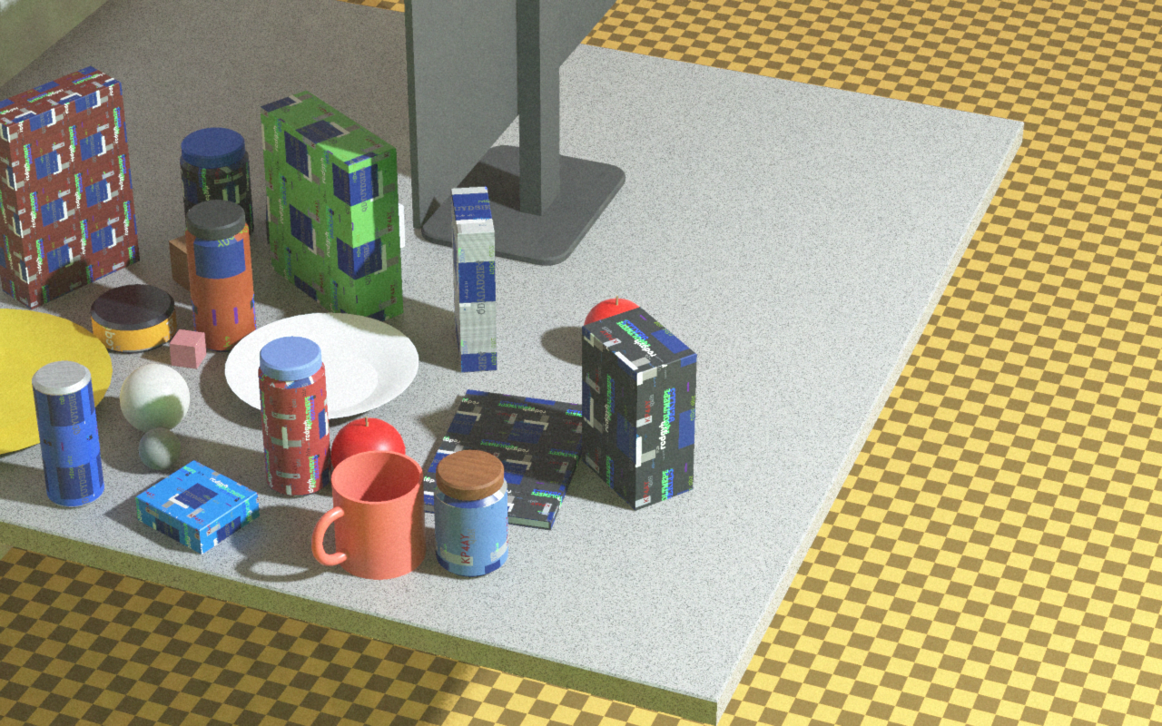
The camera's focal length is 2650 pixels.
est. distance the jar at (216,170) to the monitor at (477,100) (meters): 0.30
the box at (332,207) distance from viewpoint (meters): 2.66
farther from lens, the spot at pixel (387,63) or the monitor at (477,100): spot at pixel (387,63)
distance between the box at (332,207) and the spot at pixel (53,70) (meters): 0.69
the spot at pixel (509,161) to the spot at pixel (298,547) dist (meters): 0.72
